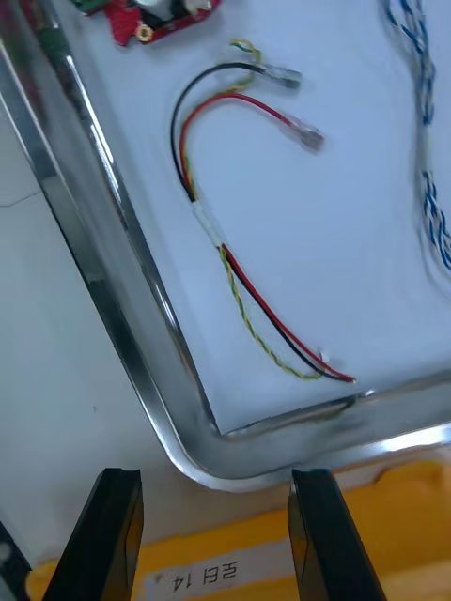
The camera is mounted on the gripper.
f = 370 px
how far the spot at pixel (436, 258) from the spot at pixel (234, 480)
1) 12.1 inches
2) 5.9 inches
2

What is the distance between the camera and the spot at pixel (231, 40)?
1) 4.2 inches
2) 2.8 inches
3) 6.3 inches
3

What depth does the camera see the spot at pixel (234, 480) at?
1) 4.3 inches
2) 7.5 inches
2

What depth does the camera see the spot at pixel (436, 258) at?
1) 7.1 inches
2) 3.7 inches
1

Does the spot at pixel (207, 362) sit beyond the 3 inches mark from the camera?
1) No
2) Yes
2

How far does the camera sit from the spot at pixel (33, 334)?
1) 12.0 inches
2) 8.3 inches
2

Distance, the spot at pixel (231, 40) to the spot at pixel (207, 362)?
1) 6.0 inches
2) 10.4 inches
1

